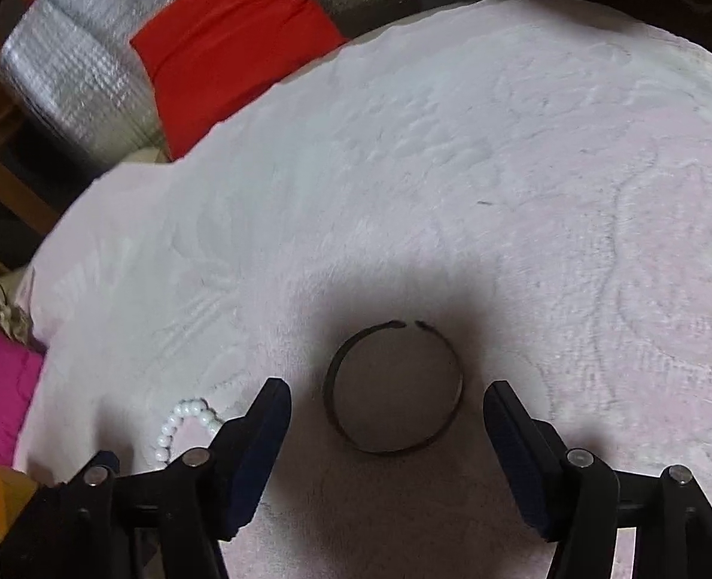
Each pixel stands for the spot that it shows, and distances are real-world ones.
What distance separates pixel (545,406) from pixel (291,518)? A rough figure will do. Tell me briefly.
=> The distance separating pixel (545,406) and pixel (291,518) is roughly 12 cm.
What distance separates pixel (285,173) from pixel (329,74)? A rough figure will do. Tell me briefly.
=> The distance separating pixel (285,173) and pixel (329,74) is roughly 18 cm.
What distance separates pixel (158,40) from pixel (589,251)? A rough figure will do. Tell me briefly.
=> The distance separating pixel (158,40) and pixel (589,251) is roughly 88 cm.
